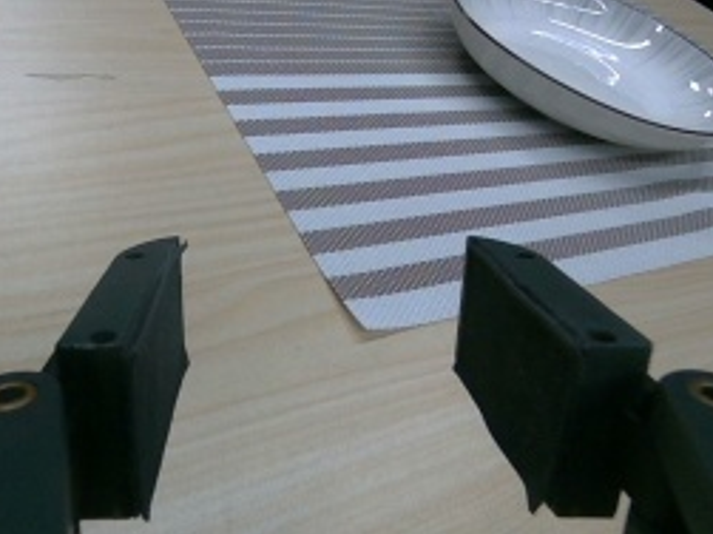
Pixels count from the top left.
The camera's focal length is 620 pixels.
What depth does the camera see point (436, 427) at? [mm] No need to be exact.
about 192 millimetres
Which is nearer to us in this shot, point (470, 478) or point (535, 475)?
point (535, 475)
Report the depth value at point (668, 132). [mm] No need to be exact.
about 318 millimetres
What's the camera's distance to point (646, 257)? [mm] No need to be exact.
about 294 millimetres
Distance from camera: which is greater, point (552, 157) or point (410, 251)?
point (552, 157)
Distance from point (552, 157) to point (410, 251)? [mm] No need to be exact.
about 127 millimetres
